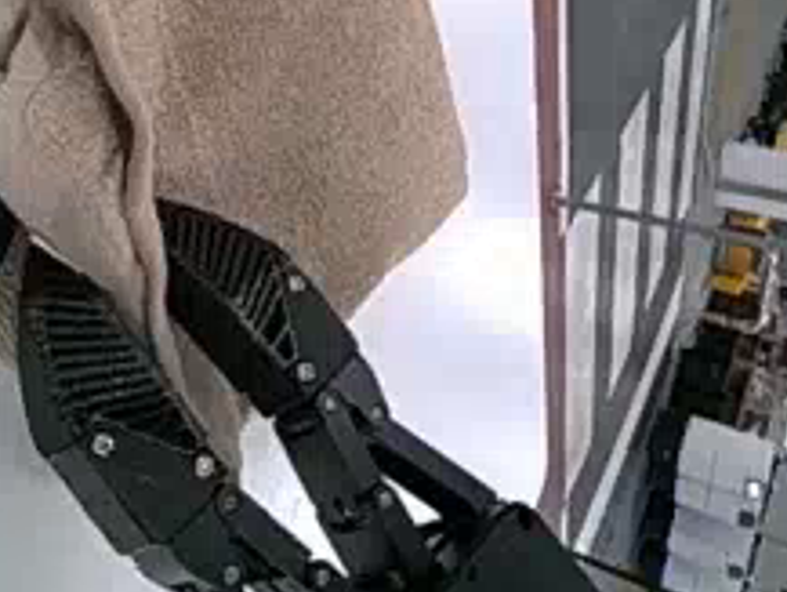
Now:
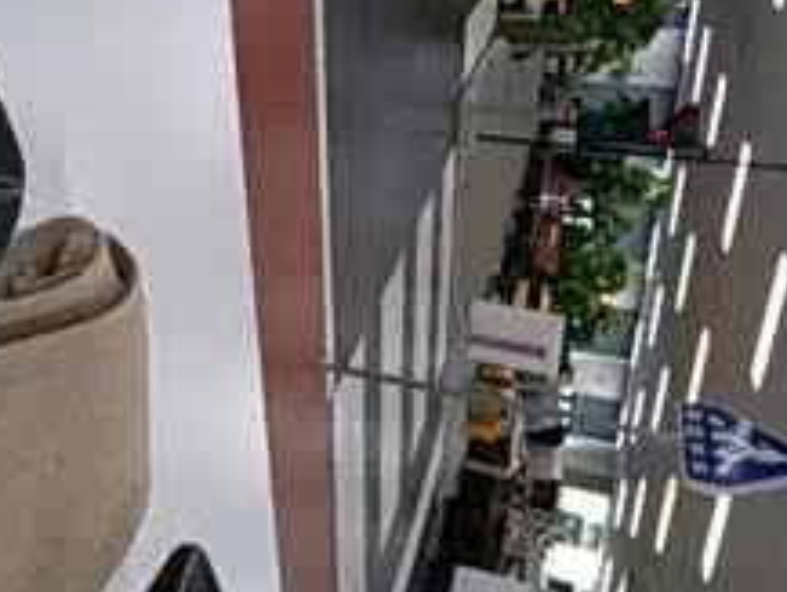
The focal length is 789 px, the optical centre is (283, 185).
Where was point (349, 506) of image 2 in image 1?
[579, 346]
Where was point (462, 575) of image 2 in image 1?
[696, 425]
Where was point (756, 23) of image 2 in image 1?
out of view
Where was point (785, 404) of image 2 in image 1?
out of view
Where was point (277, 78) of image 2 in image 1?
out of view
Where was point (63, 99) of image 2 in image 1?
out of view
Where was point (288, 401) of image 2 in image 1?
hidden
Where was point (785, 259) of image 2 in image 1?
out of view
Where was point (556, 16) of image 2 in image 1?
out of view
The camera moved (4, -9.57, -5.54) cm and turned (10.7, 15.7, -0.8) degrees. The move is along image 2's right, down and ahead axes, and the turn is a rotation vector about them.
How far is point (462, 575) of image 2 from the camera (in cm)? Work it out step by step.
Same point in image 1: (696, 425)
Lens distortion: small
Without the rotation = (696, 425) rotated by (-10.7, -15.7, 0.8) degrees = (465, 569)
Disparity in y = 569 - 575 = -6 px, too small to triangulate
Estimated depth ~ 790.1 cm
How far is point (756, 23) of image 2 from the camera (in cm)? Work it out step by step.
Same point in image 1: out of view, so can't triangulate
Estimated depth ~ 850.2 cm
